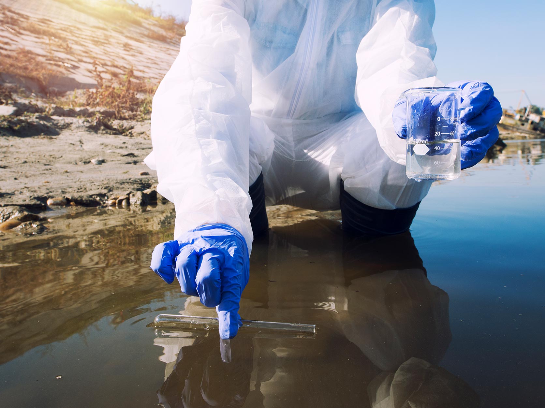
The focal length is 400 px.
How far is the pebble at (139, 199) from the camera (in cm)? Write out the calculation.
Edges: (129, 199), (147, 199)
True size ~ 11.8 cm
Apparent size = 147 - 129 = 18 px
Depth = focal length * true size / apparent size = 400 * 11.8 / 18 = 262.2 cm
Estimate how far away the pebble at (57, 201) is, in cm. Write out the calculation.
Edges: (46, 200), (67, 201)
True size ~ 12.4 cm
Apparent size = sqrt((67 - 46)**2 + (201 - 200)**2) = 21 px
Depth = focal length * true size / apparent size = 400 * 12.4 / 21 = 236.2 cm
